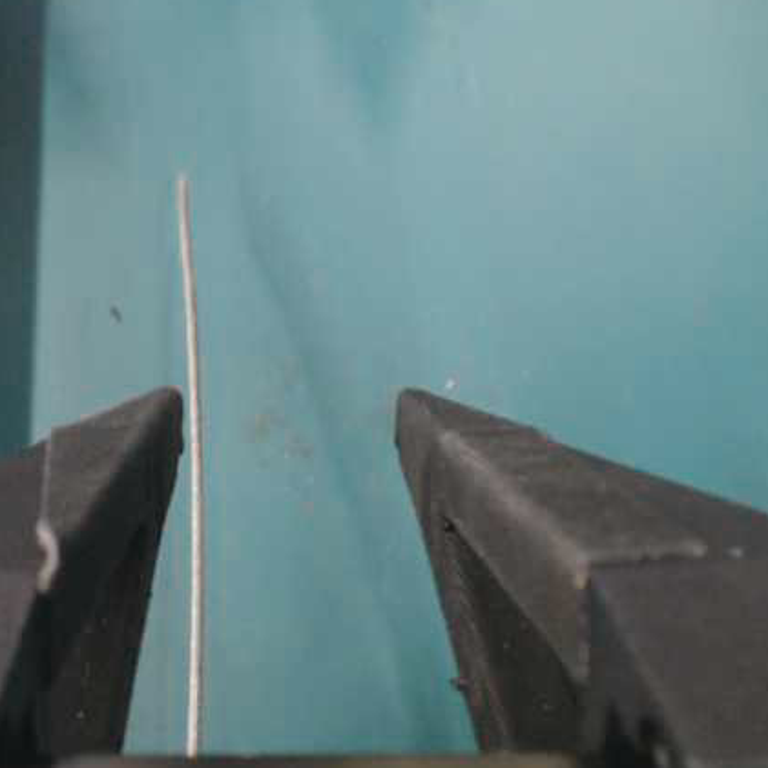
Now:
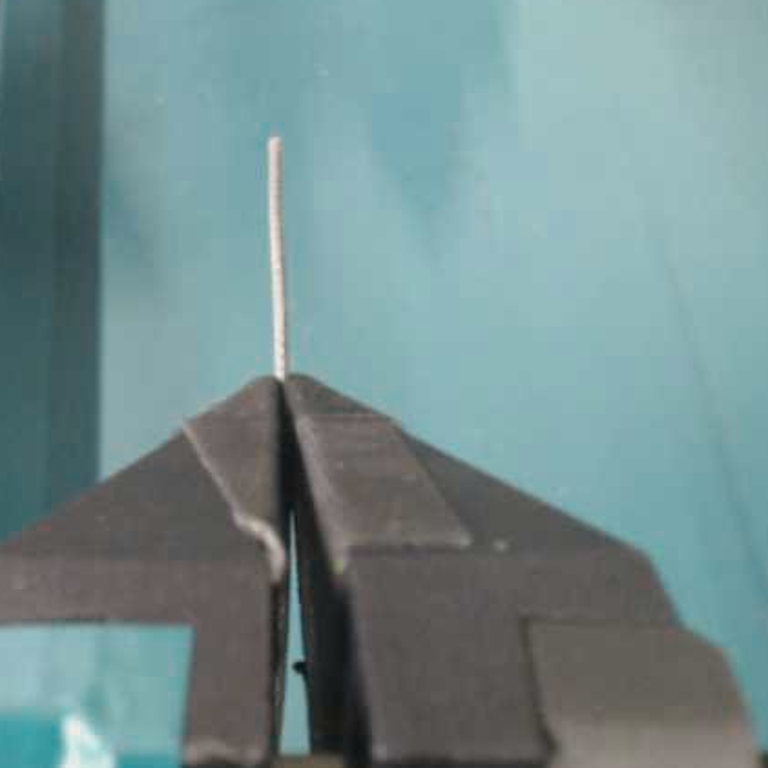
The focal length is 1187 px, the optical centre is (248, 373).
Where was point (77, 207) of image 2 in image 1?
[16, 56]
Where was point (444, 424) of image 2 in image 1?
[397, 310]
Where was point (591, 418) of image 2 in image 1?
[550, 311]
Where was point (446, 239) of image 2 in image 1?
[410, 114]
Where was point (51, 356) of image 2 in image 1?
out of view
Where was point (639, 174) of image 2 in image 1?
[617, 56]
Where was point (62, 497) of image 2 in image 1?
out of view
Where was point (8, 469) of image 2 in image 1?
out of view
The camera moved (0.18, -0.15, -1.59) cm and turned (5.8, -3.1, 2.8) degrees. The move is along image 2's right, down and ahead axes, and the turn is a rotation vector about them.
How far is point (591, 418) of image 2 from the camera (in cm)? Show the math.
Same point in image 1: (550, 311)
Lens distortion: small
With the camera's turn undone = (550, 311) rotated by (-5.8, 3.1, -2.8) degrees = (619, 415)
Shift in x = 619 - 591 = 28 px
Pixels from centre = 619 - 248 = 371 px
Depth = (focal length * move right - pixels from centre * move ahead) / shift = (1187 * 0.18 - 371 * (-1.59)) / 28 = (213.66 - (-589.89)) / 28 = 803.55 / 28 = 28.7 cm
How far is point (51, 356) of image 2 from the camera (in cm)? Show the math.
Same point in image 1: out of view, so can't triangulate
Depth ~ 31.5 cm
